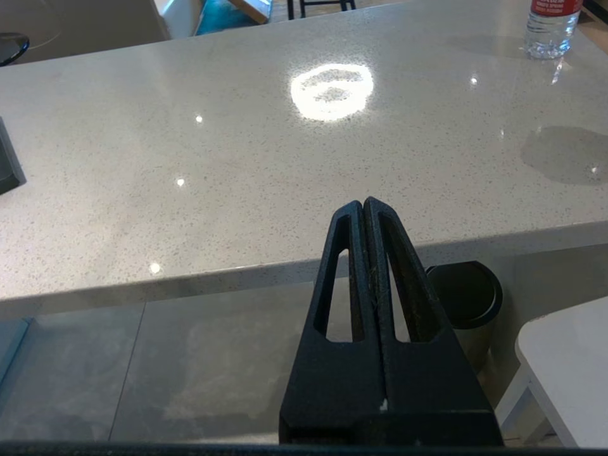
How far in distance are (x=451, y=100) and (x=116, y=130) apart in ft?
1.582

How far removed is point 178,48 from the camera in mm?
781

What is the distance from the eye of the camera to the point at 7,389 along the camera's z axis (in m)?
1.280

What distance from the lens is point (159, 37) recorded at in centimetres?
208.7

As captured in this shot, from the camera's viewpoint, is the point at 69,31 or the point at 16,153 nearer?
the point at 16,153

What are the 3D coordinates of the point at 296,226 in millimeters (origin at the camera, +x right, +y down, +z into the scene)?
(-8, -1, 425)

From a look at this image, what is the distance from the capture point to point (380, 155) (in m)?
0.477

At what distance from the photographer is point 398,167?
0.459 metres

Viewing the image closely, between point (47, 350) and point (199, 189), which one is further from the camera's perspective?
point (47, 350)

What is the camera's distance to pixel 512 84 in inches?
20.88

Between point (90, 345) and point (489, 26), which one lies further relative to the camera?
point (90, 345)

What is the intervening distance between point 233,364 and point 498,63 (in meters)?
1.035

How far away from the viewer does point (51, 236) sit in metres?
0.482

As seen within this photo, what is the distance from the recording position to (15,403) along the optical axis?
1244 millimetres

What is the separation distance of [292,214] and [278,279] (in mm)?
73

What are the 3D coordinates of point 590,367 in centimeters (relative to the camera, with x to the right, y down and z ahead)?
(29.0, 14.1, 38.7)

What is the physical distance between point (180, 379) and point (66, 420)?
1.093 feet

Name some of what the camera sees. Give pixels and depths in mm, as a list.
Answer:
- black-topped steel cylinder (465, 298): 908 mm
